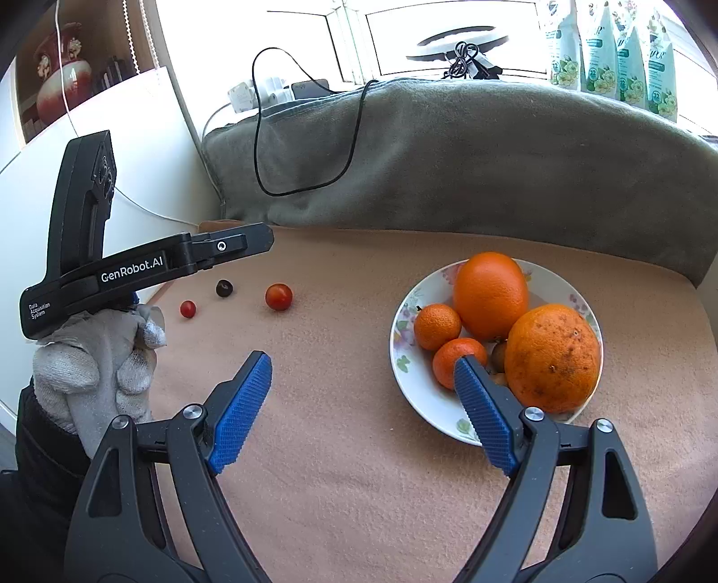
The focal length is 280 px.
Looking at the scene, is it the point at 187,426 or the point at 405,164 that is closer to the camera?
the point at 187,426

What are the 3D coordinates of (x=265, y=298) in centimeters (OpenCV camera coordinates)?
(-11.1, 1.8, 31.0)

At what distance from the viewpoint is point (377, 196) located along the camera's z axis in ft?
1.010

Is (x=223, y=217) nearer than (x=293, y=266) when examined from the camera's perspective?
No

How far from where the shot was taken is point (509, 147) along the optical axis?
214 millimetres

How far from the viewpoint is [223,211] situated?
1.573 feet

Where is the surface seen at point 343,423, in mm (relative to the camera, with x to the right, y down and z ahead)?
(-14, 111, 198)

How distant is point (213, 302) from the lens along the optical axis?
0.356 meters

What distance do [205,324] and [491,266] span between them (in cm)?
34.3

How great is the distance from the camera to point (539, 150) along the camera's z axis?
20.2cm

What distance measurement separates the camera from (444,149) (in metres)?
0.241

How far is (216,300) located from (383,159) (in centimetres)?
29.2

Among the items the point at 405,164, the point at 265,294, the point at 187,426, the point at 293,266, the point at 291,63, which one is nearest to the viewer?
the point at 187,426

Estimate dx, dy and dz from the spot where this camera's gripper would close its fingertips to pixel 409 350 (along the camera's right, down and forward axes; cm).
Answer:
(3.7, 1.7, 8.1)

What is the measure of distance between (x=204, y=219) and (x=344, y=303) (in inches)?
14.97

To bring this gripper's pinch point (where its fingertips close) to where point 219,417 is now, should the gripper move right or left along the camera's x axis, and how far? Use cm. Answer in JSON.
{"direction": "left", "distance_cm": 4.5}

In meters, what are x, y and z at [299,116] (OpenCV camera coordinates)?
(-0.074, -0.201, 0.286)

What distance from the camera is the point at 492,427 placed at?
7.3 cm

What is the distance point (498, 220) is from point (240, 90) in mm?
412

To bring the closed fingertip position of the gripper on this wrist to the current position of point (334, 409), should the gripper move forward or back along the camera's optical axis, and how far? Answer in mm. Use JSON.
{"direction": "forward", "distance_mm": 80}

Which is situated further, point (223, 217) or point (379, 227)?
point (223, 217)

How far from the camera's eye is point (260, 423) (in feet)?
0.683

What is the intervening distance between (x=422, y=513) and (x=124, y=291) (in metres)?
0.213

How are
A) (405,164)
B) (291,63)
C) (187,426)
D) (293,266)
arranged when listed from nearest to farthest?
(187,426)
(405,164)
(293,266)
(291,63)

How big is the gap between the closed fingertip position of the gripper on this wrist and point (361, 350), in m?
0.123

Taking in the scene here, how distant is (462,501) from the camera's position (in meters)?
0.130

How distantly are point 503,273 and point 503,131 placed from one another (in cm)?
13.8
